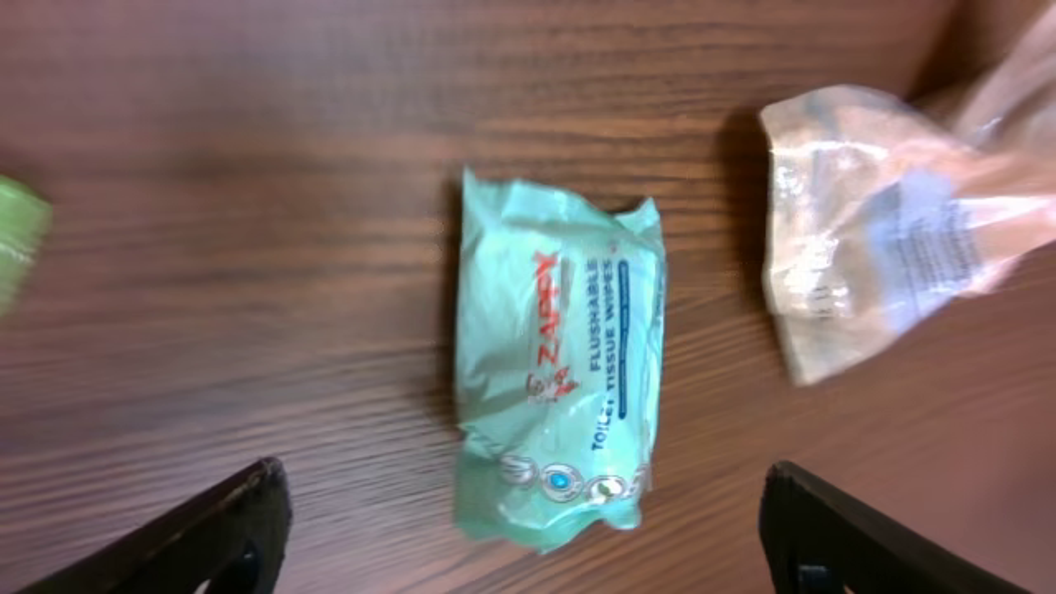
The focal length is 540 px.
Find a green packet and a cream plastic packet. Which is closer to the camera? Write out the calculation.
Green packet: pixel (558, 347), depth ≈ 16.0 cm
Cream plastic packet: pixel (914, 205), depth ≈ 20.9 cm
Comparison: 16.0 < 20.9
Closer to the camera: green packet
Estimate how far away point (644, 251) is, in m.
0.168
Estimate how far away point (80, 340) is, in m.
0.137
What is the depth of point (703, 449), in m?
0.261
